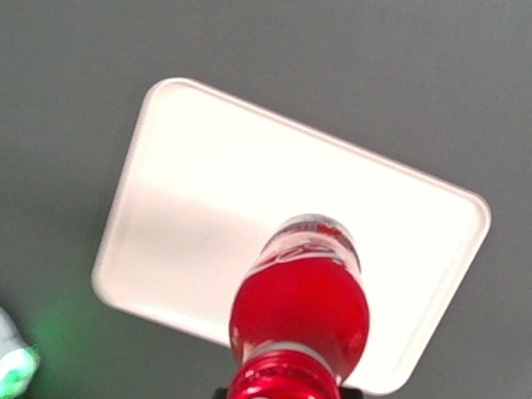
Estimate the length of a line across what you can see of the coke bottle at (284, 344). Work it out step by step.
True size ≈ 4.2 cm
Endpoints: (230, 327), (354, 367)
Size in the image = √((354 - 230)² + (367 - 327)²) = 130 px
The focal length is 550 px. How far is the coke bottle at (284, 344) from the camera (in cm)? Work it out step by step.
Distance from the camera = focal length × true size / size in the image = 550 × 4.2 / 130 = 17.8 cm
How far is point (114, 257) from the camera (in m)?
0.575
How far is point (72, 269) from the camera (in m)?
0.581
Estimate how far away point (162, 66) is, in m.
0.517
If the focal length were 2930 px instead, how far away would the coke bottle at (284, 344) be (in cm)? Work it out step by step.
Distance from the camera = focal length × true size / size in the image = 2930 × 4.2 / 130 = 94.7 cm
